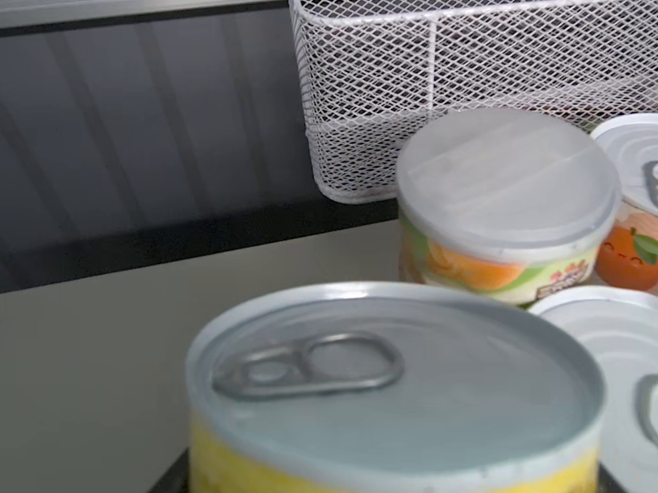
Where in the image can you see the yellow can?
[390, 431]

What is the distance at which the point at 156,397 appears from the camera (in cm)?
20.7

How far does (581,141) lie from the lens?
14.9 centimetres

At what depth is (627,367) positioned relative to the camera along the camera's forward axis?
0.121 m

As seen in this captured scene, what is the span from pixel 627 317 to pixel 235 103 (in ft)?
1.031

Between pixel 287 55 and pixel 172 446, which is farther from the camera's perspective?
pixel 287 55

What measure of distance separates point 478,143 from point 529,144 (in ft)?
0.059

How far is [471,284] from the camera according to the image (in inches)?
5.64

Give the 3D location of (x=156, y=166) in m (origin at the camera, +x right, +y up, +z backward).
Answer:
(-0.141, 0.064, -0.393)

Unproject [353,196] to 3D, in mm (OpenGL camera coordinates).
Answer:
(17, 30, -282)

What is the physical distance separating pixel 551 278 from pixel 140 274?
20.8cm

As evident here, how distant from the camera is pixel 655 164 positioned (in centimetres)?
17.8

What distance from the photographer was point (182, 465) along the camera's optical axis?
9.0 centimetres

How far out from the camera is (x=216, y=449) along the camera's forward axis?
64 millimetres

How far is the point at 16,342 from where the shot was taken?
0.237m

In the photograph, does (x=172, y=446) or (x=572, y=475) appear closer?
(x=572, y=475)

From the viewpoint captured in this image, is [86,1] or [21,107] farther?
[21,107]

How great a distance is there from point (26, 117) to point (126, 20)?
10.5 cm
